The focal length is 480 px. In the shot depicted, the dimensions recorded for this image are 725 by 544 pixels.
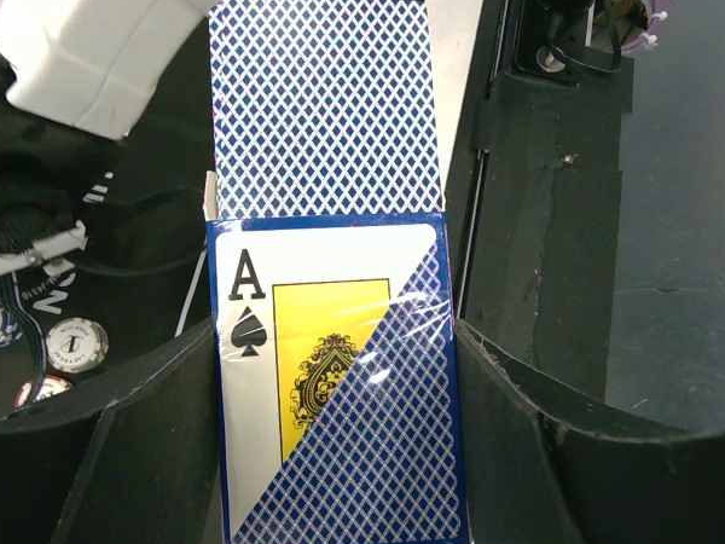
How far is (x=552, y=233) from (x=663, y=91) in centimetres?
20.7

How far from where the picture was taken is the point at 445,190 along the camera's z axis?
1.431 feet

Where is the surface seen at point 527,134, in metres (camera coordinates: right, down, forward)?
(0.158, -0.131, 0.455)

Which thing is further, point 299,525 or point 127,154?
point 127,154

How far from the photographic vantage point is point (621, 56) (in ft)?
1.594

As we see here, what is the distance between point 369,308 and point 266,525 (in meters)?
0.059

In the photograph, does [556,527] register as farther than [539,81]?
No

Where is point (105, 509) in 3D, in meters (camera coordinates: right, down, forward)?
(-0.040, 0.037, 0.072)

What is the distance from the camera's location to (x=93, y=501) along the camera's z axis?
0.225 ft

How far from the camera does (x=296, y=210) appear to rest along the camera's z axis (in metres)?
0.128

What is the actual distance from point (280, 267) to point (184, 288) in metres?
0.290

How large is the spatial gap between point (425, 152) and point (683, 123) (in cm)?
47.2

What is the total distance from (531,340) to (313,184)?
13.07 inches

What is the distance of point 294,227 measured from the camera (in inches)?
4.99

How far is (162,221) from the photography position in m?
0.395

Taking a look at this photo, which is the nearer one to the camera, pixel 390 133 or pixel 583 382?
pixel 390 133

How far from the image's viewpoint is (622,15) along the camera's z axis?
0.500 meters

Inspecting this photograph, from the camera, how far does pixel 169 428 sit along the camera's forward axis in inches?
3.72

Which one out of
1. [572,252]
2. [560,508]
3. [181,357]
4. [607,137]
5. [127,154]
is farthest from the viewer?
[607,137]

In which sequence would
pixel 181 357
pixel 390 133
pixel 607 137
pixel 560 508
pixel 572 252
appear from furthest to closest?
pixel 607 137 → pixel 572 252 → pixel 390 133 → pixel 181 357 → pixel 560 508

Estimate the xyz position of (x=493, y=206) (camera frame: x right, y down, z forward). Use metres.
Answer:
(0.120, -0.060, 0.435)

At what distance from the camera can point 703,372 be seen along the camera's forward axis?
1.386 feet

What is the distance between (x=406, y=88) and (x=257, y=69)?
1.70 inches
